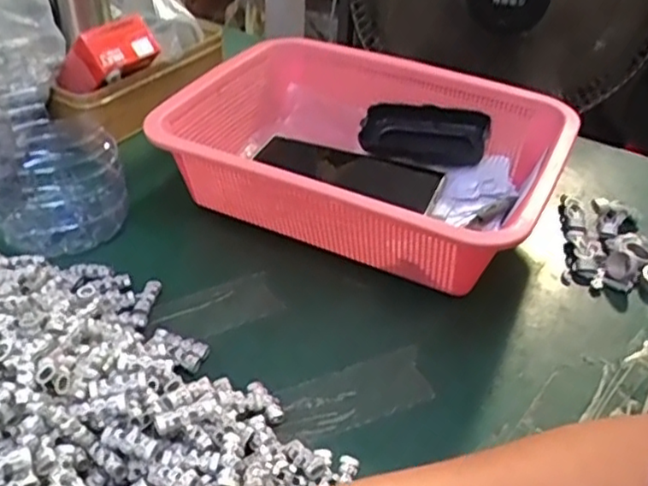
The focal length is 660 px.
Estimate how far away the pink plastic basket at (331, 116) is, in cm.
54.8
